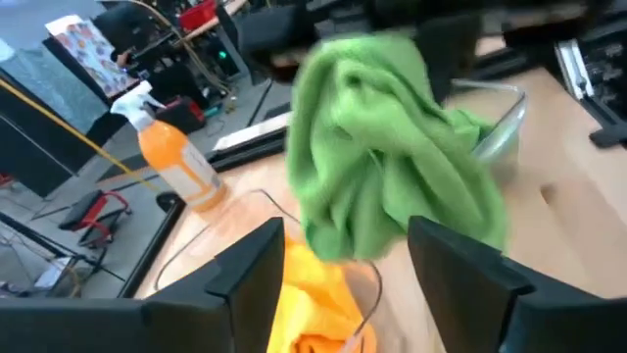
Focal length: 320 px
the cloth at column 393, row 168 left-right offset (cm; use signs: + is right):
2.0
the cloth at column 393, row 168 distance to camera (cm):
12.5
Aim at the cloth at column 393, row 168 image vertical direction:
up
